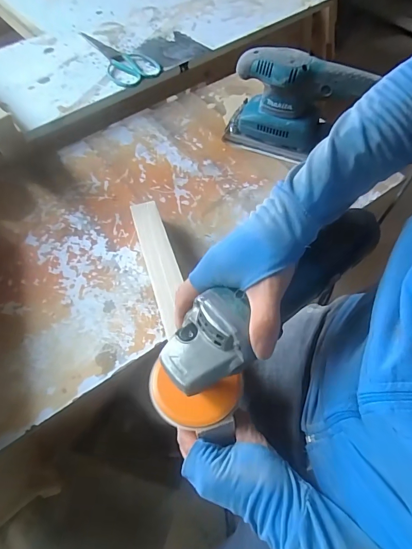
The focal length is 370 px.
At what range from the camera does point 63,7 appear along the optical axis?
93.0 centimetres

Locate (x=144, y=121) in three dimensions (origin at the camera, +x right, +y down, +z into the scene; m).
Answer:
(-0.121, -0.303, 0.738)

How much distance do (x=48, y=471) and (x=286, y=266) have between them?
0.809 meters

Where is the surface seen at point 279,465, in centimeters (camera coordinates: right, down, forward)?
(7.0, 18.1, 35.3)

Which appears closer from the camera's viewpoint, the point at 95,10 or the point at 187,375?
the point at 187,375

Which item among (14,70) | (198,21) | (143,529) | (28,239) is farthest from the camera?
(143,529)

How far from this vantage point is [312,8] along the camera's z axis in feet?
3.069

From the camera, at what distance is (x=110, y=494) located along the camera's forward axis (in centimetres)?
101.9

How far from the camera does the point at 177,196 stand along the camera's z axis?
25.07 inches

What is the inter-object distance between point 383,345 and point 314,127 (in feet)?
1.622

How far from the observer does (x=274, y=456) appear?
359 mm

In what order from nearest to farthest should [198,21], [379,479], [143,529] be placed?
[379,479] → [198,21] → [143,529]

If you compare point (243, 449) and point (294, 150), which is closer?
point (243, 449)

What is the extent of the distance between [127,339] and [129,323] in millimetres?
24

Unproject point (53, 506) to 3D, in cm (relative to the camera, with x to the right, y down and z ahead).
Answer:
(-41.0, 62.5, 100.2)

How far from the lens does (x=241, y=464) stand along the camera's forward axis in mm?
342

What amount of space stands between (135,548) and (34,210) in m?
0.868

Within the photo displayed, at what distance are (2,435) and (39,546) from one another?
772 mm

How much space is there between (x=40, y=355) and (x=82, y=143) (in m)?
0.416

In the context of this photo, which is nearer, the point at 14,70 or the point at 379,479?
the point at 379,479

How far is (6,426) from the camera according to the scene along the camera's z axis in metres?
0.435

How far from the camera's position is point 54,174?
0.656 metres

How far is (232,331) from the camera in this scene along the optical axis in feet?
1.023
